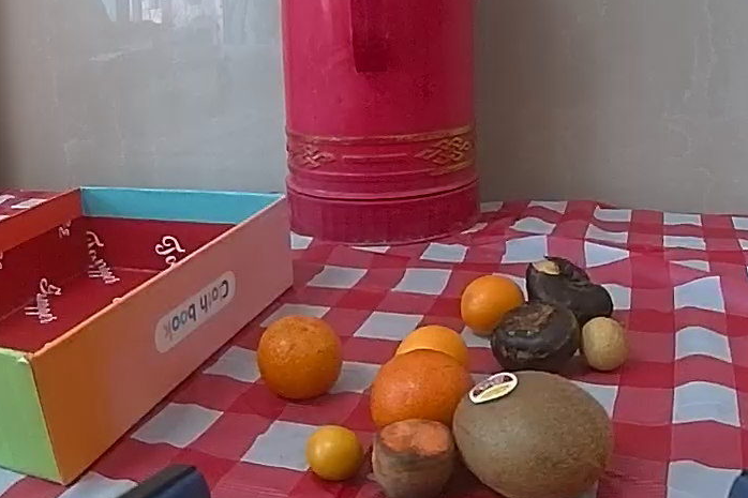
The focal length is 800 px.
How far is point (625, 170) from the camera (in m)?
0.648
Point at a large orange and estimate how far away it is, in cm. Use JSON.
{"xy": [298, 359], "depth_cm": 33.3}
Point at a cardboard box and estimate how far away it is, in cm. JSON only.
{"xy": [114, 271], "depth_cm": 49.5}
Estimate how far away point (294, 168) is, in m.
0.566
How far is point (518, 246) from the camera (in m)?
0.530
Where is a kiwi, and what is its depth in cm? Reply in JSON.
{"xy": [530, 431], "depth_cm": 25.9}
